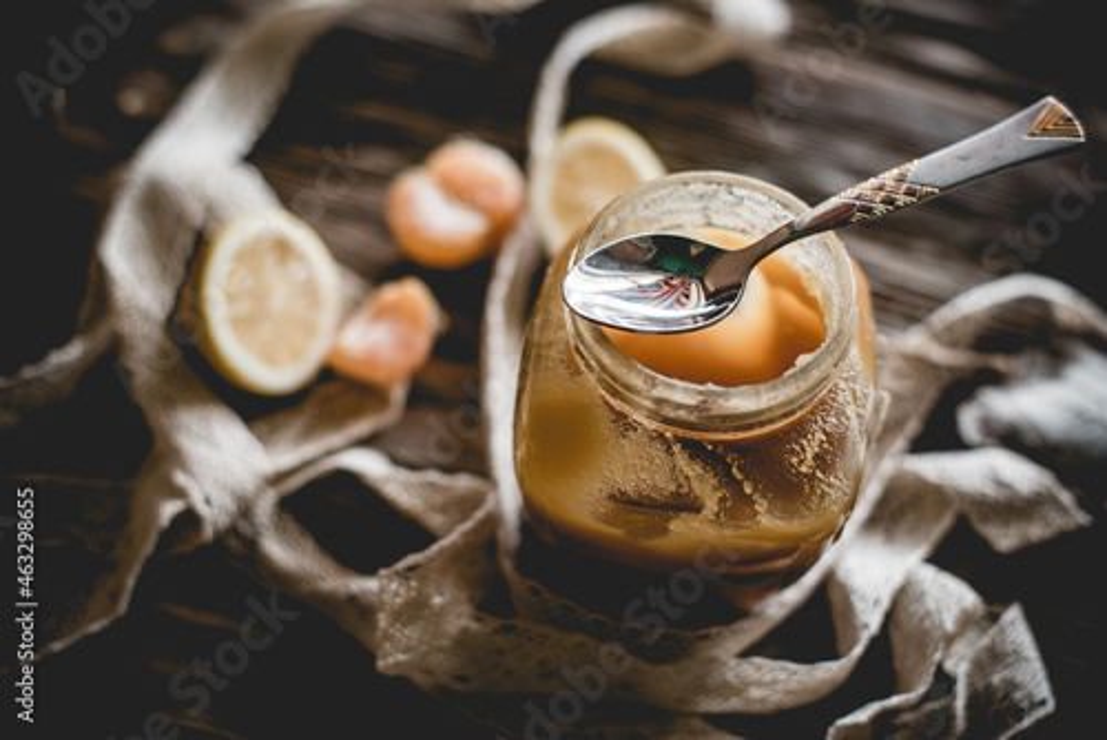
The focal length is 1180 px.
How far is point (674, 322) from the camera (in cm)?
27.6
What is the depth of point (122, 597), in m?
0.356
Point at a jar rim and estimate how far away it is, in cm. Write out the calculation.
Location: (705, 395)
Edges: (632, 408), (833, 233)
Apparent size = √((833 − 632)² + (408 − 233)²) = 267 px
Real size ≈ 6.0 cm
Depth = focal length × real size / apparent size = 1180 × 6.0 / 267 = 26.5 cm
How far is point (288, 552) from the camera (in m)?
0.365
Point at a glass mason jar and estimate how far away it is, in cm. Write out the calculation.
Location: (696, 435)
Edges: (638, 568), (780, 191)
Apparent size = √((780 − 638)² + (568 − 191)²) = 403 px
Real size ≈ 9.6 cm
Depth = focal length × real size / apparent size = 1180 × 9.6 / 403 = 28.1 cm
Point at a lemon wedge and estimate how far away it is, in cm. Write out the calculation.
Location: (266, 302)
Edges: (266, 211), (271, 395)
Apparent size = √((271 − 266)² + (395 − 211)²) = 184 px
Real size ≈ 6.0 cm
Depth = focal length × real size / apparent size = 1180 × 6.0 / 184 = 38.5 cm
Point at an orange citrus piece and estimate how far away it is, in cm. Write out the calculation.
Location: (388, 333)
Edges: (344, 375), (432, 293)
Apparent size = √((432 − 344)² + (375 − 293)²) = 120 px
Real size ≈ 4.0 cm
Depth = focal length × real size / apparent size = 1180 × 4.0 / 120 = 39.3 cm
